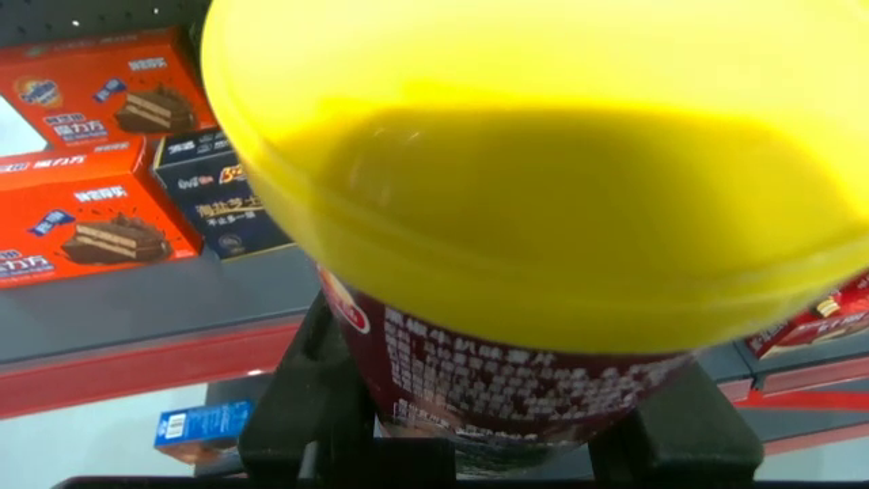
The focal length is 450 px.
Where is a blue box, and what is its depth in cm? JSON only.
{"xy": [197, 169], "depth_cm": 30.4}
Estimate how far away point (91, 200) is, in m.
0.32
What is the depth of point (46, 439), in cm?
113.3
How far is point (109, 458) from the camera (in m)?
1.11
